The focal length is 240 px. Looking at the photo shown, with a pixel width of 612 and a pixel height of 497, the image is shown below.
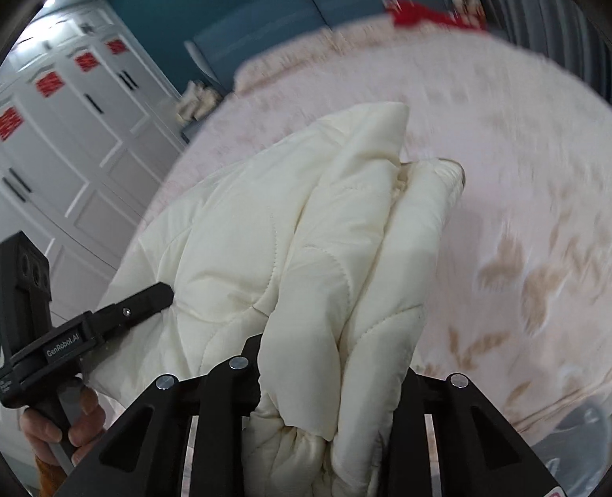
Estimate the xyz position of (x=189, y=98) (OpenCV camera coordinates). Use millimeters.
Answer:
(-935, -1212, 1547)

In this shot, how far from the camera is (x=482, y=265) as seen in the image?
0.735ft

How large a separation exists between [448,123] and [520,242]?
0.294 m

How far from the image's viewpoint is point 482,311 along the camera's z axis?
19.9cm

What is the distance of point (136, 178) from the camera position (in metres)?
1.316

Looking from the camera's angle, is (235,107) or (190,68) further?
(190,68)

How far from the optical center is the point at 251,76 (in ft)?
3.864

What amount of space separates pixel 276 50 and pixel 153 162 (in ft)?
3.781

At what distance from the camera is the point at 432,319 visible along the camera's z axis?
221 mm

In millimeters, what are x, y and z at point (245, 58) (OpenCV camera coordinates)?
(-432, -1351, 1311)

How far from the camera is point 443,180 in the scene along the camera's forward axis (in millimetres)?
112

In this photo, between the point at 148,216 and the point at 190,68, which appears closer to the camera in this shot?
the point at 148,216

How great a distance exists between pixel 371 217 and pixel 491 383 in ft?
0.689

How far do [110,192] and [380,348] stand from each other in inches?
64.70

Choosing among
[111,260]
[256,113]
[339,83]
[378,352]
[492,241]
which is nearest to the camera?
[378,352]

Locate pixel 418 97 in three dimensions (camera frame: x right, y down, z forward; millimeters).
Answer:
(275, -377, 478)

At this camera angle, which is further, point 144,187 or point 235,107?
point 144,187

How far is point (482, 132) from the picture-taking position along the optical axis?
33.0cm

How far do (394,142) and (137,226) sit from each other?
161.7 centimetres

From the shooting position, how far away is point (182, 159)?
0.978m

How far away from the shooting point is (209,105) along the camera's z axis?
1.577 meters

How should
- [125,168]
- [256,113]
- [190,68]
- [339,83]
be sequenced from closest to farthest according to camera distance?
1. [339,83]
2. [256,113]
3. [125,168]
4. [190,68]

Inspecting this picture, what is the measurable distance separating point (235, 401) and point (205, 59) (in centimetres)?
210.9
